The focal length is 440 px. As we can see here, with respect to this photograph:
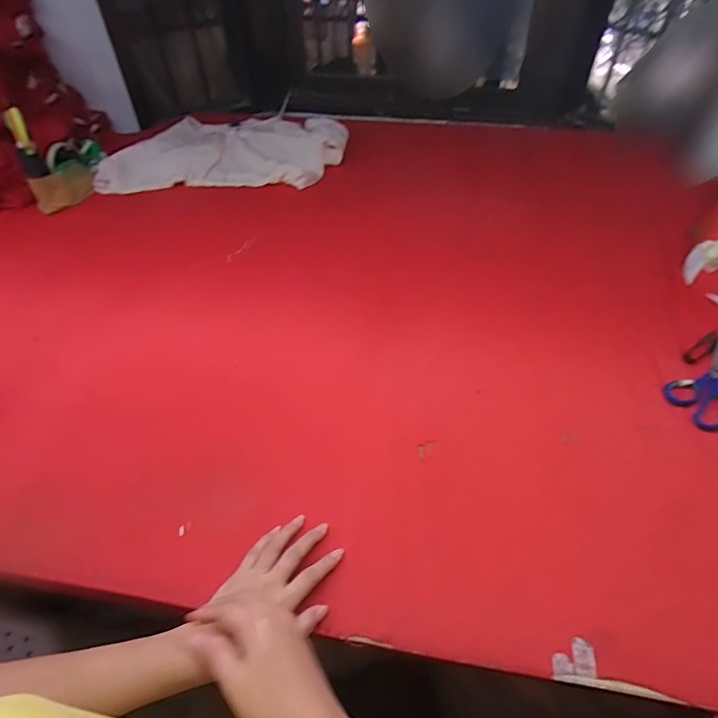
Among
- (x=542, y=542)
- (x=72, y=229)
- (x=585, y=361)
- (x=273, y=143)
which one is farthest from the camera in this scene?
(x=273, y=143)

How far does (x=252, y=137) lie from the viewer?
1059 mm

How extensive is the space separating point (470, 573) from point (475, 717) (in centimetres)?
65.2

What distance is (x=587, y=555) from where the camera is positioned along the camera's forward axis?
496 mm

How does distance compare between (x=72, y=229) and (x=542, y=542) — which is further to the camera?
(x=72, y=229)

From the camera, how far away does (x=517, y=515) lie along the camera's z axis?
53.0 centimetres

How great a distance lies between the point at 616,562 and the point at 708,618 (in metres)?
0.091

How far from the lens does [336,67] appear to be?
4.999 feet

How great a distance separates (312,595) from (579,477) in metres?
0.349

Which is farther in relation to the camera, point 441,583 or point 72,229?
point 72,229

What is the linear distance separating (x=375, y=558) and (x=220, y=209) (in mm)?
809

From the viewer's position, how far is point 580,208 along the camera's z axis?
835 mm

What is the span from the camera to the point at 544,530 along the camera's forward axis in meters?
0.518

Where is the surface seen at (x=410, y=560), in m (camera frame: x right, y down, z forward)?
(0.059, 0.230, 0.508)

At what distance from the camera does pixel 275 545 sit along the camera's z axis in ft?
1.574

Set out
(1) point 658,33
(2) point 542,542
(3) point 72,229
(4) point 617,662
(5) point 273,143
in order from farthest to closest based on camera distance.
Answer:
(1) point 658,33 → (5) point 273,143 → (3) point 72,229 → (2) point 542,542 → (4) point 617,662

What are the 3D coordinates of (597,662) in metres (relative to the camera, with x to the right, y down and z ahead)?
(0.230, 0.292, 0.428)

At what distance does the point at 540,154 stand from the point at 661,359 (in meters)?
0.462

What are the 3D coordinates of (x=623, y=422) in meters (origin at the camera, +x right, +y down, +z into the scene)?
(0.354, 0.085, 0.594)

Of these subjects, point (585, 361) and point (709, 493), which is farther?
point (585, 361)

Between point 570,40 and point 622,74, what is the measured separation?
214mm

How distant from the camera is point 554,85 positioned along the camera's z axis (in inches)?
51.45

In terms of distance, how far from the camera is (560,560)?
49.6 cm
